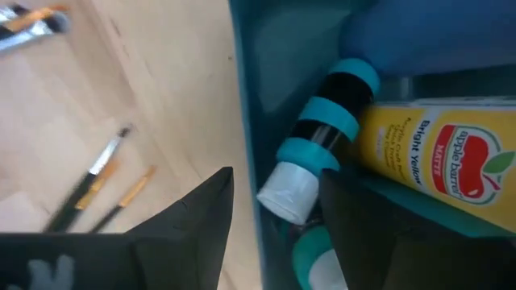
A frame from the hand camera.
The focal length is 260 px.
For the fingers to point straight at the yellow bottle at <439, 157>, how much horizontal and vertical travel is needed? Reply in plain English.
2.3 in to the right and 0.7 in up to line up with the yellow bottle at <439, 157>.

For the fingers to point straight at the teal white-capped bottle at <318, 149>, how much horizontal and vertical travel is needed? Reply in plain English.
0.8 in to the right and 0.4 in up to line up with the teal white-capped bottle at <318, 149>.

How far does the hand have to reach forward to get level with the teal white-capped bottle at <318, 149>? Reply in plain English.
Still 1.0 in.

